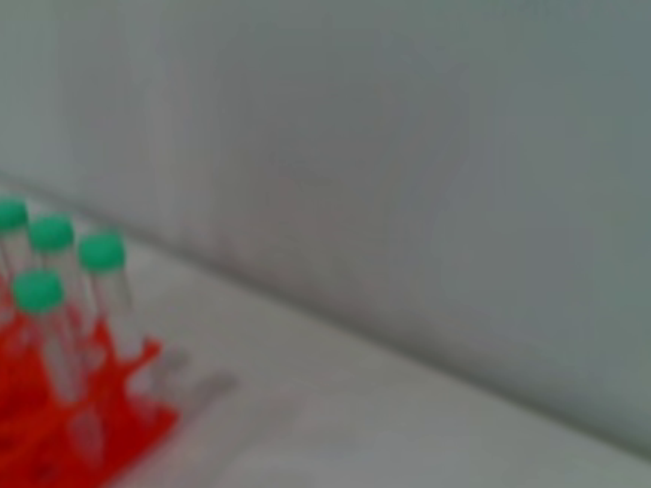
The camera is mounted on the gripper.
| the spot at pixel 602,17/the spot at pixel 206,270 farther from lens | the spot at pixel 206,270 |
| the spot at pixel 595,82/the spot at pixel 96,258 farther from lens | the spot at pixel 96,258 |
